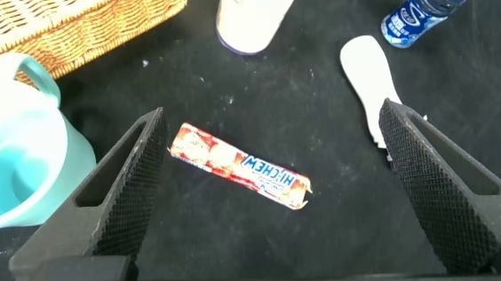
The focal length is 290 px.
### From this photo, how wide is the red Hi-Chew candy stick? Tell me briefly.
Approximately 27 mm.

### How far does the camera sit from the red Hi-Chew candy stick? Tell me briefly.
248 mm.

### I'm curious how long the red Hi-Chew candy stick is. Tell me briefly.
Estimated 123 mm.

